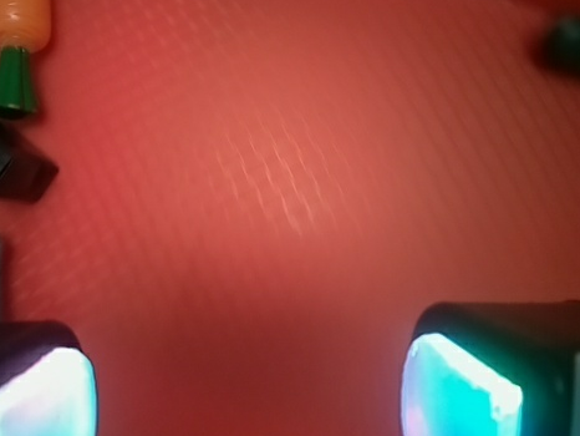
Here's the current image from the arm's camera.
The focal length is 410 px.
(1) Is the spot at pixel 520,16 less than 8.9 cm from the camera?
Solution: No.
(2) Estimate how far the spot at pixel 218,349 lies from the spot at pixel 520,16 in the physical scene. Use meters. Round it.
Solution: Roughly 0.22 m.
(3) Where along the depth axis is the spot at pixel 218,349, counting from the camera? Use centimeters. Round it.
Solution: Roughly 19 cm.
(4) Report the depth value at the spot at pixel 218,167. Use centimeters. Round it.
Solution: Roughly 19 cm.
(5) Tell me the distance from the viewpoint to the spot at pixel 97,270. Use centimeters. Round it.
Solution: Roughly 18 cm.
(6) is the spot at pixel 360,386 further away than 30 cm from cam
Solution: No.
